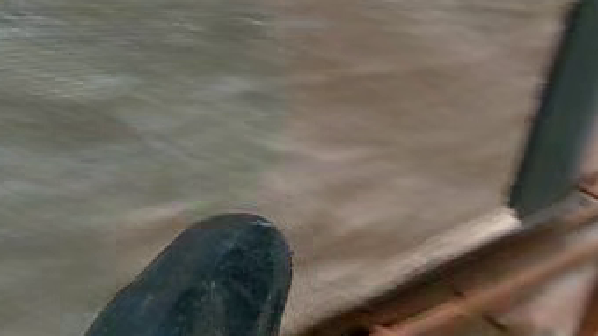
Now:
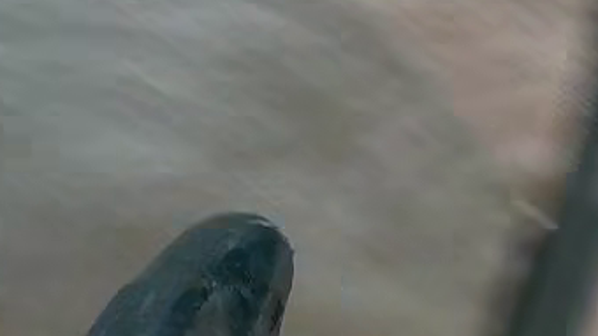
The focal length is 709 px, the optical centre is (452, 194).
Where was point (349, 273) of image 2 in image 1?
[458, 28]
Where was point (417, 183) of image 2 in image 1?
out of view
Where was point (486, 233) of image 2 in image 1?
[552, 5]
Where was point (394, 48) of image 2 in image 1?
out of view
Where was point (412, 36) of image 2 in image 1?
out of view
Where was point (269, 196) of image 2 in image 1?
out of view
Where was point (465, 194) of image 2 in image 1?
out of view
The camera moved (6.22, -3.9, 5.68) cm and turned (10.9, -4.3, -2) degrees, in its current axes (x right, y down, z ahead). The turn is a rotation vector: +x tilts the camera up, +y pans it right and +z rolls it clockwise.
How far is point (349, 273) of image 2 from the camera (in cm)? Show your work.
Match in image 1: (458, 28)
Lens distortion: small
Corrected for the turn = (458, 28) rotated by (-10.9, 4.3, 2) degrees = (514, 167)
Disparity in x = 514 - 349 = 165 px
Pixels from centre = 514 - 452 = 62 px
Depth = (focal length * move right - pixels from centre * move ahead) / disparity = (709 * 6.22 - 62 * 5.68) / 165 = (4409.98 - 352.16) / 165 = 4057.82 / 165 = 24.6 cm
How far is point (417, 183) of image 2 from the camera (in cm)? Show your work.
Match in image 1: out of view, so can't triangulate
Depth by eye ~ 25.0 cm
